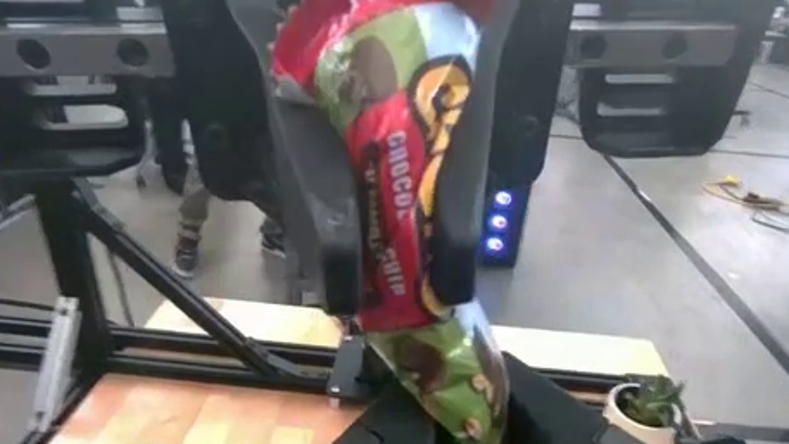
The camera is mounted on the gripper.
Measure the gap from the fingertips to the silver bar near (18, 49). Use centimetres. Tell me briefly.

The straight-line distance between the gripper tips and the silver bar near (18, 49) is 12.0cm.

